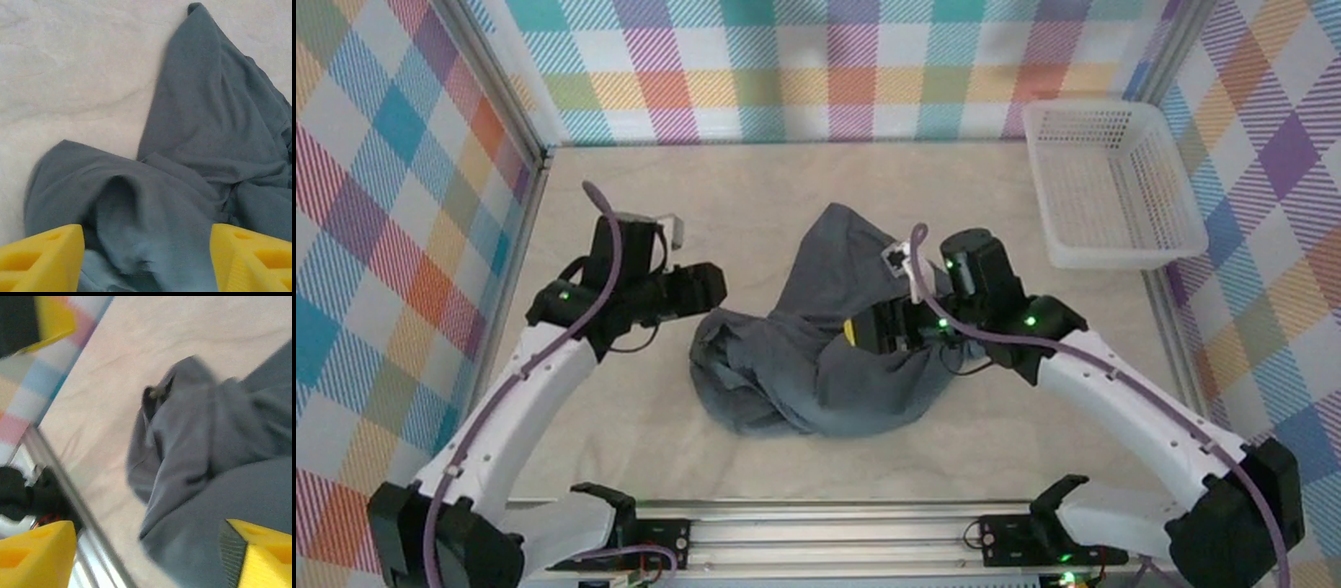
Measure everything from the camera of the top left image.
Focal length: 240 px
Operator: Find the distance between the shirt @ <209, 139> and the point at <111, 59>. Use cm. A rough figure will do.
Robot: 17cm
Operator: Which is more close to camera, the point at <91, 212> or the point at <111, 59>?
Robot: the point at <91, 212>
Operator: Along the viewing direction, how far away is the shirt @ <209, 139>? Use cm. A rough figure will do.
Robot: 33cm
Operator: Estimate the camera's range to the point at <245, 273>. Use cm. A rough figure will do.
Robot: 6cm
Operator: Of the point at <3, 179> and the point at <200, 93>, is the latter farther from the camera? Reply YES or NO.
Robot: YES
